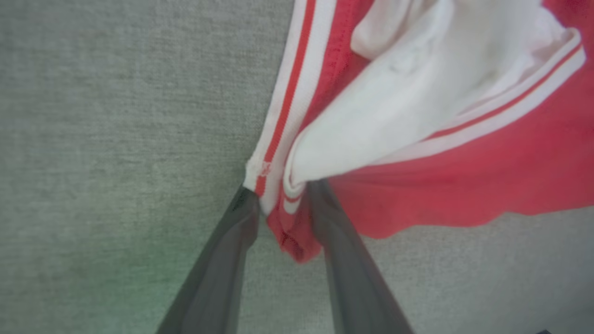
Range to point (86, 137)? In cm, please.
7.7 centimeters
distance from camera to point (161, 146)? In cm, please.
8.2 centimeters
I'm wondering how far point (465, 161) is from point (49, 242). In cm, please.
17.6 centimeters
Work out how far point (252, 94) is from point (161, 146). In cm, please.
3.8 centimeters
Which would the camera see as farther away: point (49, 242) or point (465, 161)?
point (465, 161)
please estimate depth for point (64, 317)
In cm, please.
8.1 centimeters
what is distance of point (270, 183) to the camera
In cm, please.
8.9 centimeters
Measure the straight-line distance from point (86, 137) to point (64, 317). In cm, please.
7.2 centimeters
